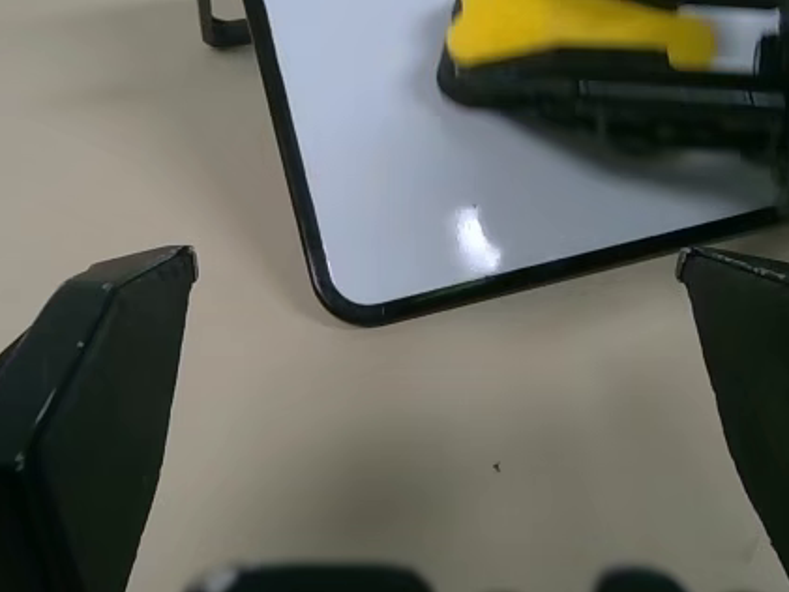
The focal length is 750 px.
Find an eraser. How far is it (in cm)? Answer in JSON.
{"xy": [548, 17], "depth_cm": 18.2}
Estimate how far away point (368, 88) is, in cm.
19.3
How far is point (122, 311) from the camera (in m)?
0.076
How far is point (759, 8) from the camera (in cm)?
18.1
